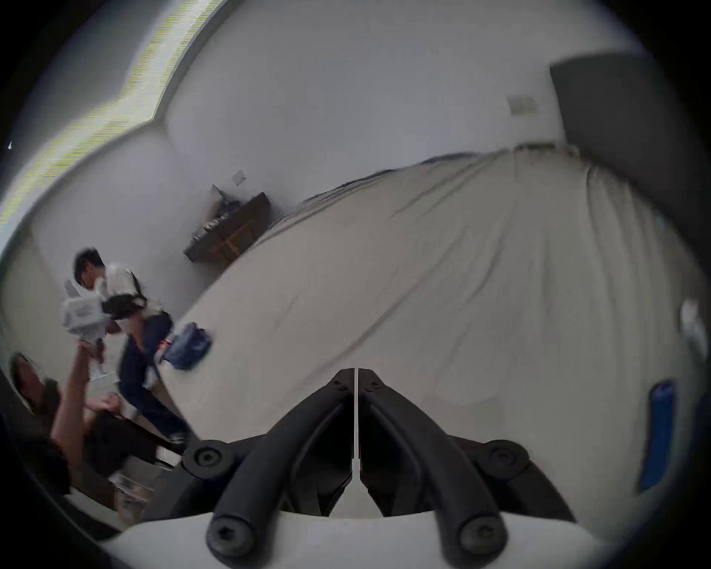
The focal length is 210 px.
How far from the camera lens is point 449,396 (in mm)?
230

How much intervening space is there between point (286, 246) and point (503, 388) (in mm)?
909

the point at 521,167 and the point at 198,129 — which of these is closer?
the point at 521,167

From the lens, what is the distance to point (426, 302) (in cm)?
36.1

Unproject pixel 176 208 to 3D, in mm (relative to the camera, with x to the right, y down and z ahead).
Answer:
(-1922, -823, 1628)

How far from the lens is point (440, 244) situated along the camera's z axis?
0.465m

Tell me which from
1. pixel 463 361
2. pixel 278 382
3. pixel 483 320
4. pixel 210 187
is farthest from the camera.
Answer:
pixel 210 187

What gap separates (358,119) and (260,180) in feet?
3.299

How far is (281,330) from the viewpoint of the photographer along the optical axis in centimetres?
46.4

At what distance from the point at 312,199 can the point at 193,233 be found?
3.953 feet

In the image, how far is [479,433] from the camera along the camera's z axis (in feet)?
0.583

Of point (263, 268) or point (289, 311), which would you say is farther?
point (263, 268)

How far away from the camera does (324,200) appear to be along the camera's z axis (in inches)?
48.94

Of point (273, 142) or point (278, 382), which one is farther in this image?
point (273, 142)

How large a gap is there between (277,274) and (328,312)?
35.7cm

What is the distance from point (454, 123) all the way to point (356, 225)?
2.910 ft

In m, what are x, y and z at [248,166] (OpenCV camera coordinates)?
(-0.927, -1.028, 1.487)

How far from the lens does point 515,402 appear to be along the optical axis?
0.594 feet

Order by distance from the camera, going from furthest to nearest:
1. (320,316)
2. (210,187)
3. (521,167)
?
(210,187), (521,167), (320,316)

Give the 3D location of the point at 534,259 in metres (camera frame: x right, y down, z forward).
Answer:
(0.348, -0.050, 0.310)

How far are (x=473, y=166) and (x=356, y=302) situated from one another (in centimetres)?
88.8

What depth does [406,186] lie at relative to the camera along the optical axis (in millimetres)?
882

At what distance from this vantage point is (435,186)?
2.460 feet
